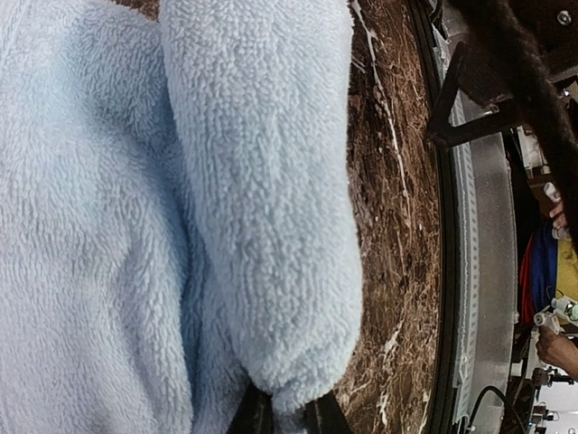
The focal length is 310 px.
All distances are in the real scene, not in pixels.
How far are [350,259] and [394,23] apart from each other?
0.964ft

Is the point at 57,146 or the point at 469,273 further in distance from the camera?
the point at 469,273

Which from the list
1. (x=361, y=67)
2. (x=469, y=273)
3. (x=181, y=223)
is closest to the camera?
(x=181, y=223)

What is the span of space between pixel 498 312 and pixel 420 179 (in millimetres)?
347

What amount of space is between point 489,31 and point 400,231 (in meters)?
0.138

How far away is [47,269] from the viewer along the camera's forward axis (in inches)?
2.59

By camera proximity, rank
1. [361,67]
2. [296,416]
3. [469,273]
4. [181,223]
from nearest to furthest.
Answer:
[296,416]
[181,223]
[361,67]
[469,273]

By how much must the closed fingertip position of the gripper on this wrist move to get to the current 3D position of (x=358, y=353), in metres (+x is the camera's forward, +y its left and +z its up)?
(0.064, -0.040, -0.020)

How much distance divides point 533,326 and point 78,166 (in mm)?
1014

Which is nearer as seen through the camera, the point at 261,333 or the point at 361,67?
the point at 261,333

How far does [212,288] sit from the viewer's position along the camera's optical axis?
0.079 m

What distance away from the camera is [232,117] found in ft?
0.216

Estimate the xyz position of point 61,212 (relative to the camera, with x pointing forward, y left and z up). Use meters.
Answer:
(0.068, 0.058, 0.002)

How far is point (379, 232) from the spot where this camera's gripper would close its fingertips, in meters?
0.115

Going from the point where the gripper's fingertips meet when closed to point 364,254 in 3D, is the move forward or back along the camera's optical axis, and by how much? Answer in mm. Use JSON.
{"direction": "forward", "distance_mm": 75}

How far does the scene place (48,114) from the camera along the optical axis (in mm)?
69

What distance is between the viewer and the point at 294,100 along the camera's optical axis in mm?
69

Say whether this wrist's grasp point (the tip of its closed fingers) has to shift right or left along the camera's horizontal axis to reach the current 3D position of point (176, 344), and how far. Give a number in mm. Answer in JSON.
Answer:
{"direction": "left", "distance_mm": 33}

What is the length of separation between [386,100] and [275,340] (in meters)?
0.201

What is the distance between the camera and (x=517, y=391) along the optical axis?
1.727 feet

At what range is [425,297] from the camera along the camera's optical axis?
0.217 meters

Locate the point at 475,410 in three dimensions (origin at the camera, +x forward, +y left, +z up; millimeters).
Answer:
(292, -250, -247)

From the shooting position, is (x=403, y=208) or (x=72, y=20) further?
(x=403, y=208)

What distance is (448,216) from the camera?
0.267m

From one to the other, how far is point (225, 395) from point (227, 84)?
8.0 centimetres

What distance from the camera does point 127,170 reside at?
82 millimetres

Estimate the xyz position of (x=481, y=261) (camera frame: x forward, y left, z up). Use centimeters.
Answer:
(33.1, -25.1, -5.4)
